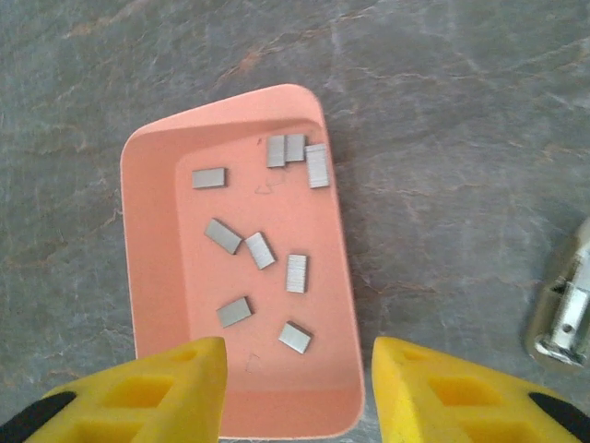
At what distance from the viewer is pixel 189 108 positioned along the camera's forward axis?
263 millimetres

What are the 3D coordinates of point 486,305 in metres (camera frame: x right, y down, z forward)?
(0.102, 0.047, 0.194)

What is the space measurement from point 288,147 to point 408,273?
0.106 metres

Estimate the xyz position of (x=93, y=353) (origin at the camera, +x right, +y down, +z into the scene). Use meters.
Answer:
(-0.158, 0.104, 0.275)

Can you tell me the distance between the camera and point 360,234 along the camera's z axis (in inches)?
8.57

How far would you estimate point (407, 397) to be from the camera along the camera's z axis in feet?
0.213

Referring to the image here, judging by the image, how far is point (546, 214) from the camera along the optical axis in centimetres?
18.8

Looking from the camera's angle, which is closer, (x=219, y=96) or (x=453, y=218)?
(x=453, y=218)

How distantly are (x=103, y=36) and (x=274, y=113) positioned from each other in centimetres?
18.4

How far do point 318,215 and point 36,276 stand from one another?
0.250 metres

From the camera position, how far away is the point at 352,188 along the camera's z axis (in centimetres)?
22.1

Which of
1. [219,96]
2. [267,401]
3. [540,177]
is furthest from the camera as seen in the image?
[219,96]

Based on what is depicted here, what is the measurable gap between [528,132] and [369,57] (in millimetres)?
101

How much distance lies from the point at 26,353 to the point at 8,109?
21.7cm

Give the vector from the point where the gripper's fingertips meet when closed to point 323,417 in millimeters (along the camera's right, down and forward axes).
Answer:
(12, 69, 94)

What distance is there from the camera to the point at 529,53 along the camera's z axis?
195 mm

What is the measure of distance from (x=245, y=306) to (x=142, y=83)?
190 millimetres

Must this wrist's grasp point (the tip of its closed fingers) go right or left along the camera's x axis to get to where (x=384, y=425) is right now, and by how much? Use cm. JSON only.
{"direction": "right", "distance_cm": 1.9}

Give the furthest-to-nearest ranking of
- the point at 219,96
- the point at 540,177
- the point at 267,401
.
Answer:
the point at 219,96 → the point at 267,401 → the point at 540,177

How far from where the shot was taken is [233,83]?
0.829 ft

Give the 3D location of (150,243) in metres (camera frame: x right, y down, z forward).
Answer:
(-0.096, 0.016, 0.233)

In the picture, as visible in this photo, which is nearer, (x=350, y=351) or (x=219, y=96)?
(x=350, y=351)

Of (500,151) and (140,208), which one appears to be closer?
(500,151)

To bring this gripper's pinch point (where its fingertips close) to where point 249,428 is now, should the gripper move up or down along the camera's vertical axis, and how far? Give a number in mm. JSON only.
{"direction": "down", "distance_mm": 78}

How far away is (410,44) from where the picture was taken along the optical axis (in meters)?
0.216

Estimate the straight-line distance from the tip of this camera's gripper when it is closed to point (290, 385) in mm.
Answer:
145

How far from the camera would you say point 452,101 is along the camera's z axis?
206 millimetres
